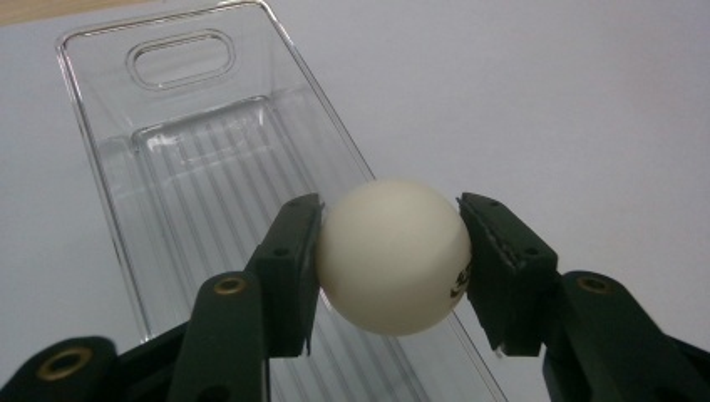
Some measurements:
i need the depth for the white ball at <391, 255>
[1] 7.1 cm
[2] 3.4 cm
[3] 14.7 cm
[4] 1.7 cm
1
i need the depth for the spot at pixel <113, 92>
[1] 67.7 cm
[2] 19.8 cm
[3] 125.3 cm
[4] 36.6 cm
2
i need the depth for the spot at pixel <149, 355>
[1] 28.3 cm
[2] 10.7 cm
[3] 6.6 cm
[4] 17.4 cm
3
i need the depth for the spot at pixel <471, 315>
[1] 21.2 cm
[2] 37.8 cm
1
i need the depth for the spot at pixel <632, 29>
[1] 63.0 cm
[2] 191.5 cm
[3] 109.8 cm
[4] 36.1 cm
4
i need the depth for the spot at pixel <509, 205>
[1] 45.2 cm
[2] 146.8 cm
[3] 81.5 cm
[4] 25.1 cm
4
